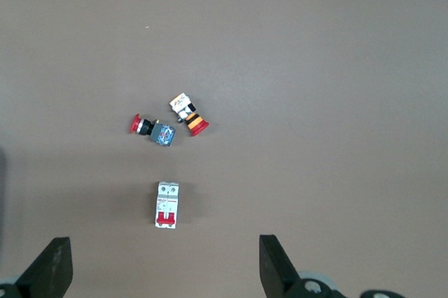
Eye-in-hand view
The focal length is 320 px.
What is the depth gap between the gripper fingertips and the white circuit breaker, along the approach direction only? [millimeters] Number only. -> 391
